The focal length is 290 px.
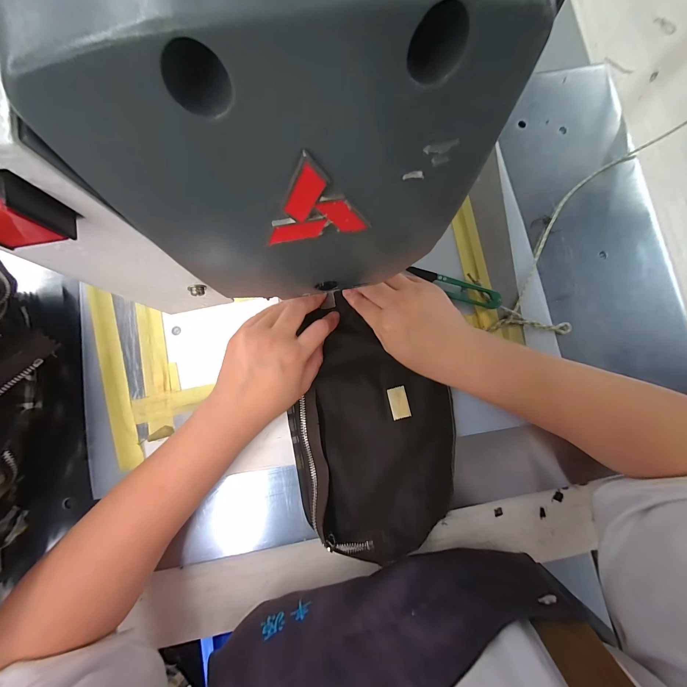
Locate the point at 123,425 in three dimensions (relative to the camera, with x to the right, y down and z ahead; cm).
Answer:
(-21.5, 8.0, 28.3)

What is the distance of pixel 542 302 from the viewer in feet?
1.014

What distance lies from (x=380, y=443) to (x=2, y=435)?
0.323 meters

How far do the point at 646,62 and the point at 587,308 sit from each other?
0.341 meters

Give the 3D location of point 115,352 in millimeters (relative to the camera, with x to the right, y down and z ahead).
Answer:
(-230, 9, 292)

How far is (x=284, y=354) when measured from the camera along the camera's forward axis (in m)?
0.242

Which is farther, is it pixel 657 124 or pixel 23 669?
pixel 657 124

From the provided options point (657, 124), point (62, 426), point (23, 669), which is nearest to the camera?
point (23, 669)

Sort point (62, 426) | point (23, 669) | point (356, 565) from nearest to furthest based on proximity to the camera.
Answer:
point (23, 669), point (356, 565), point (62, 426)

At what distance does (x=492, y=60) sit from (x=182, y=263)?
0.111 m

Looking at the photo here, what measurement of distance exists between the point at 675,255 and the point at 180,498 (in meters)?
0.570

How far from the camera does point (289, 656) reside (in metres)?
0.195

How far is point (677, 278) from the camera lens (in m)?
0.329

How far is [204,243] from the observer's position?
10.3 cm

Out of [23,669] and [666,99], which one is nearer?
[23,669]

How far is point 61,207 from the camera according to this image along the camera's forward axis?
0.077 m

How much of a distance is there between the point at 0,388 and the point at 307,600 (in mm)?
297

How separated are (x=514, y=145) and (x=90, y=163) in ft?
1.347

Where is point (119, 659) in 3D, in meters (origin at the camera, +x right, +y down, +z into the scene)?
(-0.165, 0.233, 0.213)

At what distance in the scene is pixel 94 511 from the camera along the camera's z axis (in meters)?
0.228

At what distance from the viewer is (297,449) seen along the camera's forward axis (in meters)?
0.284

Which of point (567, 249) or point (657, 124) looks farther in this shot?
point (657, 124)

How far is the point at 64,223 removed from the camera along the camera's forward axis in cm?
7.9
